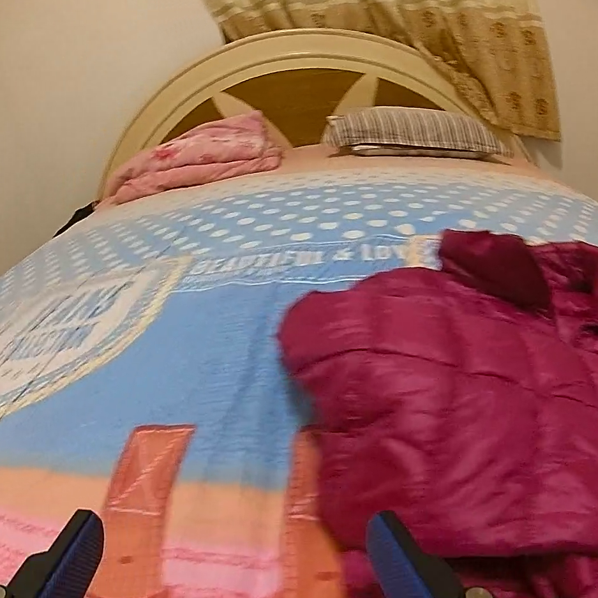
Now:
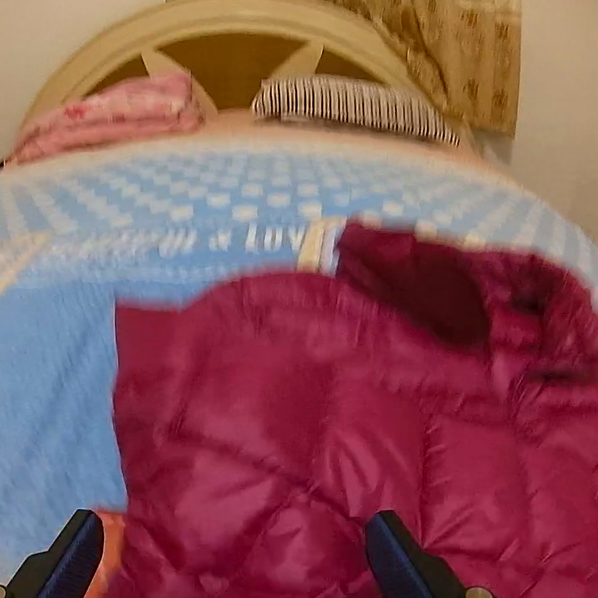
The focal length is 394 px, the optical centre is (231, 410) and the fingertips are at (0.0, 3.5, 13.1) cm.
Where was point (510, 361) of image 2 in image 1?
[570, 323]
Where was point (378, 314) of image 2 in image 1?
[476, 296]
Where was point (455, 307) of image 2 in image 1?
[526, 286]
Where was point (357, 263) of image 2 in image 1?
[453, 262]
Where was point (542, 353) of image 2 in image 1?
[593, 316]
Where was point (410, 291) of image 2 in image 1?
[494, 279]
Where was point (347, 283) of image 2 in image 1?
[450, 276]
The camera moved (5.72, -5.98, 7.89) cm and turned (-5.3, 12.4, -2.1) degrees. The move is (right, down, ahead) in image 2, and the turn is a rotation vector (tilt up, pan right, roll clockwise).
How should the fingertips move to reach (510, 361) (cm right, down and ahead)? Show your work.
Same point in image 1: (570, 323)
Lens distortion: too large to triangulate
Depth ≈ 21.5 cm
Right of the camera ≈ 18.8 cm
Down from the camera ≈ -3.3 cm
From the fingertips = (right, down, depth) − fingertips = (18.8, -3.3, 21.5) − (0.0, 3.5, 13.1) = (18.8, -6.8, 8.4) cm
Between the fingers? no
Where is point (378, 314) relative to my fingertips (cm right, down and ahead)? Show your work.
Same point in image 1: (476, 296)
Lens distortion: too large to triangulate
Depth ≈ 22.4 cm
Right of the camera ≈ 9.0 cm
Down from the camera ≈ -5.9 cm
From the fingertips = (right, down, depth) − fingertips = (9.0, -5.9, 22.4) − (0.0, 3.5, 13.1) = (9.0, -9.4, 9.3) cm
Between the fingers? no
